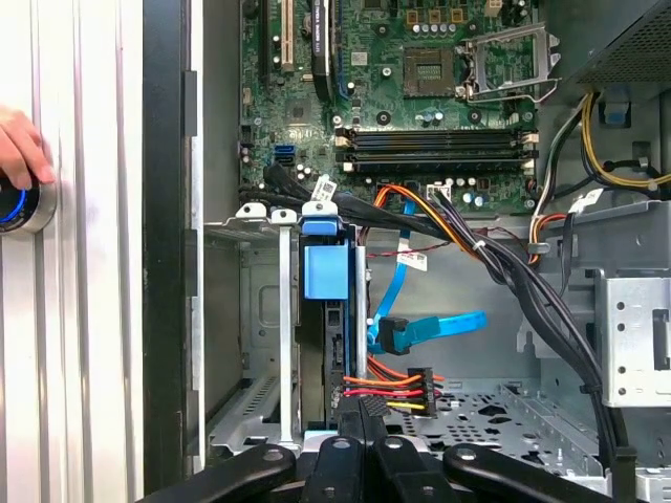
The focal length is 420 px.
the disk at 322,314 distance to camera = 209 millimeters
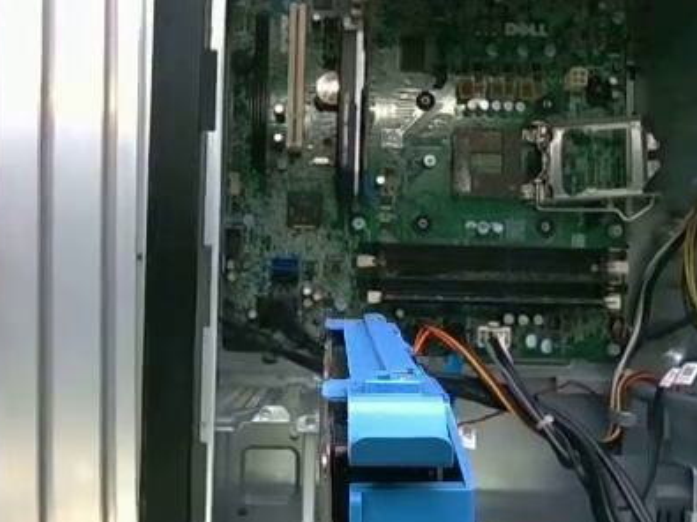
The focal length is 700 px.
the blue carrier at 397,519 distance to camera = 108 millimeters
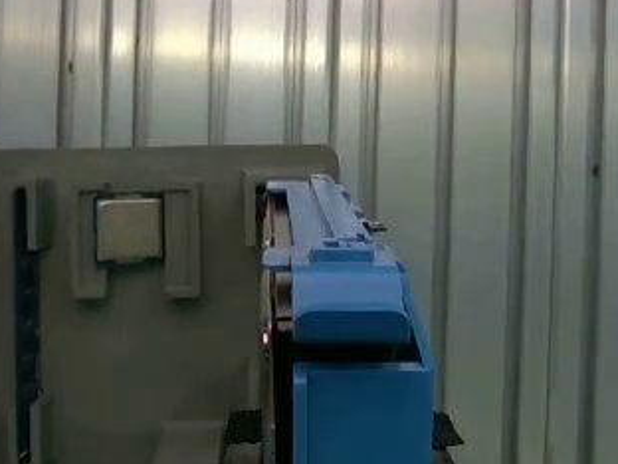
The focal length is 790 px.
the point at 155,141 distance to camera = 407 millimeters
